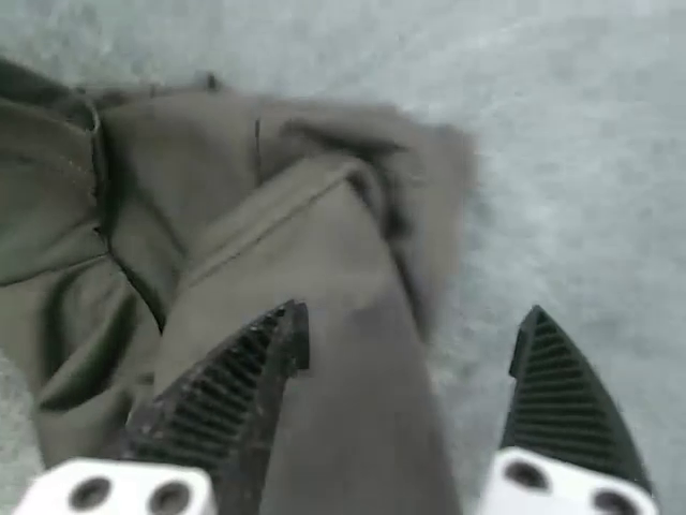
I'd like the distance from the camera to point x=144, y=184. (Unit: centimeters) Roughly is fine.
Approximately 17 cm.

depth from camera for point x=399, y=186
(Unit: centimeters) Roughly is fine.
It's 17 cm away.

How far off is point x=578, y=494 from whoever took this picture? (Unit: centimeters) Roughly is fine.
I'd say 7 cm.

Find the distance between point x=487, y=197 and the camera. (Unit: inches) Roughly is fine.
7 in or so.

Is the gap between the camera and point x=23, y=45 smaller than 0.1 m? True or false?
false

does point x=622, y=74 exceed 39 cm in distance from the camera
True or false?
false

